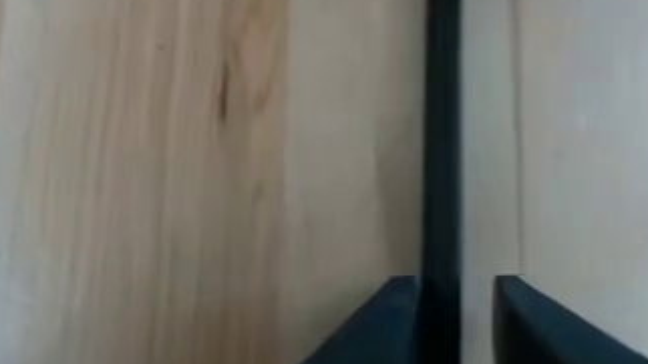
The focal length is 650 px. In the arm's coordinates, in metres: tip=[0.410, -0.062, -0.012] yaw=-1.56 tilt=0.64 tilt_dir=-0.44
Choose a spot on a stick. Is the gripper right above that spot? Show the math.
Stick: pixel (441, 67)
Spot straight below the gripper: (447, 307)
Gap right in the picture ≈ -0.005 m
Gap up in the picture ≈ 0.037 m
Picture right, in the arm's axes = (cos(yaw), sin(yaw)) = (cos(-1.56), sin(-1.56)) = (0.011, -1.000)
Picture up, in the arm's axes = (-sin(yaw), cos(yaw)) = (1.000, 0.011)
Move = gap right * picture right + gap up * picture up = -0.005 * (0.011, -1.000) + 0.037 * (1.000, 0.011) = (0.037, 0.005) m
Goal = tip + move = (0.410, -0.062) + (0.037, 0.005) = (0.447, -0.057) m
Length of the move = sqrt(0.037^2 + 0.005^2) = 0.037 m
Lined up (within 0.02 m)? 0.037 >= 0.02, so no
